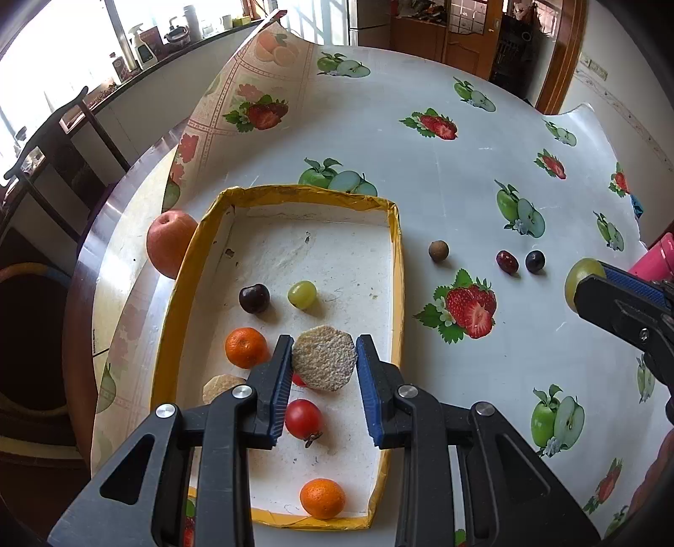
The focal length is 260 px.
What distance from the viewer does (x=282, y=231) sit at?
277 mm

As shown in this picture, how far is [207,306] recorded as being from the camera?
24.3 cm

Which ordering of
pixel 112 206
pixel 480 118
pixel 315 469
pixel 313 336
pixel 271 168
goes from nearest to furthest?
pixel 313 336 → pixel 315 469 → pixel 271 168 → pixel 480 118 → pixel 112 206

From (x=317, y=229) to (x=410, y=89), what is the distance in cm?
30.5

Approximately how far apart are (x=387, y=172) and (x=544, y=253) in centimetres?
23.5

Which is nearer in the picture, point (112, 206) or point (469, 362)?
point (469, 362)

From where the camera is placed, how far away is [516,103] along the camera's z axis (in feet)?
1.149

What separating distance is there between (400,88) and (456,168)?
0.179 meters

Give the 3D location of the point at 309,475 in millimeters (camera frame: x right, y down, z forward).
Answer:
(-12, 166, 169)

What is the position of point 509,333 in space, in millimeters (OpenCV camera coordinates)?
(190, 59, 212)

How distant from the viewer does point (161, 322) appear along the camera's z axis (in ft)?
0.791

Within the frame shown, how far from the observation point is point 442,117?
0.318 metres

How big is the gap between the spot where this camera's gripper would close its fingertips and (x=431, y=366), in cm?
13.2

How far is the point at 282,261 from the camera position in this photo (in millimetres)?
262

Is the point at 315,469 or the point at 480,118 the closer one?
the point at 315,469

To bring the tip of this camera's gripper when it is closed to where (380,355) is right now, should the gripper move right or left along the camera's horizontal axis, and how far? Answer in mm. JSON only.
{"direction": "right", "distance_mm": 49}

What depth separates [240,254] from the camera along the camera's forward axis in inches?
10.49

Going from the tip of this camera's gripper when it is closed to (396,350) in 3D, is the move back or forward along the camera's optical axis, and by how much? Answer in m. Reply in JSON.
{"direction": "forward", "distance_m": 0.057}

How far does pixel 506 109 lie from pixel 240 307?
0.587m

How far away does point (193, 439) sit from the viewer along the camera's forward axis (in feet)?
0.204

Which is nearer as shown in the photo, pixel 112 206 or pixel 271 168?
pixel 271 168

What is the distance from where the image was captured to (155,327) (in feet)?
0.780

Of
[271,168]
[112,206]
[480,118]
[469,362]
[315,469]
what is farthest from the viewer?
[112,206]

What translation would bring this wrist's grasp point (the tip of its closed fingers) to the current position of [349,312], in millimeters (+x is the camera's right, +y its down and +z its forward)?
(23, -1, 105)

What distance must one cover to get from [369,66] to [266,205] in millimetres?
335

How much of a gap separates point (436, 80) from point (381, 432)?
52.8 centimetres

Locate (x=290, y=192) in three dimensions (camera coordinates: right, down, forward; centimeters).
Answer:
(-3.5, -8.6, 25.8)
